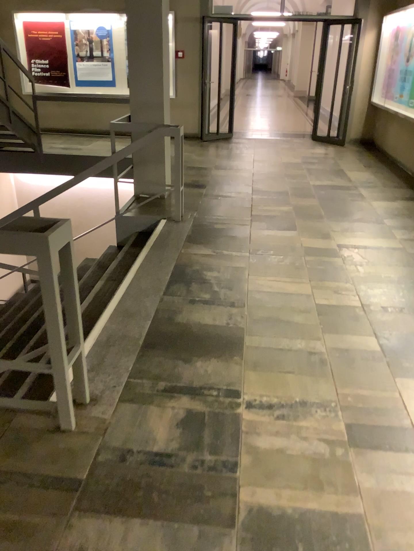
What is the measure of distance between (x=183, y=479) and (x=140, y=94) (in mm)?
4210

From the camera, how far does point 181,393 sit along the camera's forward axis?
2201 mm

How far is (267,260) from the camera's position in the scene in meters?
3.66

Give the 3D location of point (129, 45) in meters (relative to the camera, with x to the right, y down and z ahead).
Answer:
(-0.81, -2.37, 4.80)

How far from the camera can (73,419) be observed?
2.02 meters

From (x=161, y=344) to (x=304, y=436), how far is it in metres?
0.96

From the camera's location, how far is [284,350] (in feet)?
8.36

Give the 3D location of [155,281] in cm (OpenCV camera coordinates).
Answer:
(-37, 9, 329)

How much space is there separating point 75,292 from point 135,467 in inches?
28.9

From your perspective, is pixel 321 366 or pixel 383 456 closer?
pixel 383 456

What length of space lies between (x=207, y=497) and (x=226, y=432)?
13.0 inches

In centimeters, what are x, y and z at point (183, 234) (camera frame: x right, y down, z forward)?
(-21, -32, 418)

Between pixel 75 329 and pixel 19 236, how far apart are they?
51 cm

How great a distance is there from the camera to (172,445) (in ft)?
6.21

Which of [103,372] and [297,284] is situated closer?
[103,372]

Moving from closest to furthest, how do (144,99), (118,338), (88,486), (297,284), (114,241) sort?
1. (88,486)
2. (118,338)
3. (297,284)
4. (114,241)
5. (144,99)

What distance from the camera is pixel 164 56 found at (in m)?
4.69

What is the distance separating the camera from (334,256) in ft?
12.4

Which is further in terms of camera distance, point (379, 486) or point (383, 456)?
point (383, 456)

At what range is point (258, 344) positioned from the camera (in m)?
2.60

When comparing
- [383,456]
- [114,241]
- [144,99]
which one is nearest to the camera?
[383,456]

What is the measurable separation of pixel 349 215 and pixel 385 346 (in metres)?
2.45

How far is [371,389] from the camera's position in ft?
7.41
